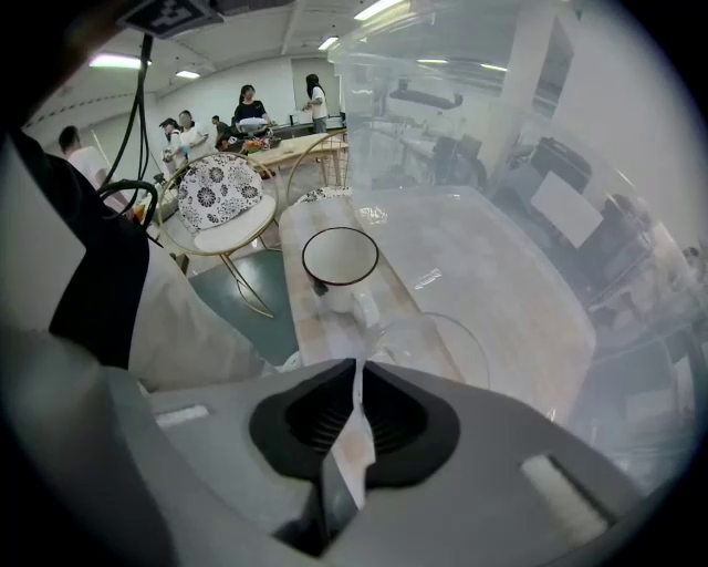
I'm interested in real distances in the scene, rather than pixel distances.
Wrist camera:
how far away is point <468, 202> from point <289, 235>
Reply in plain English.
Looks like 50.7 cm.
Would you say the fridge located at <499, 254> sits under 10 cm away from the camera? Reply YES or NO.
There isn't a fridge in this view.
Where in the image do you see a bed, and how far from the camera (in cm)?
I can't see the bed here.
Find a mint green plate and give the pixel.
There isn't a mint green plate in this view.
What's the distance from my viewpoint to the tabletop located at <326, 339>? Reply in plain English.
It's 20.8 cm away.
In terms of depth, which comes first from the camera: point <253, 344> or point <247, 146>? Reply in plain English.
Point <253, 344> is closest.
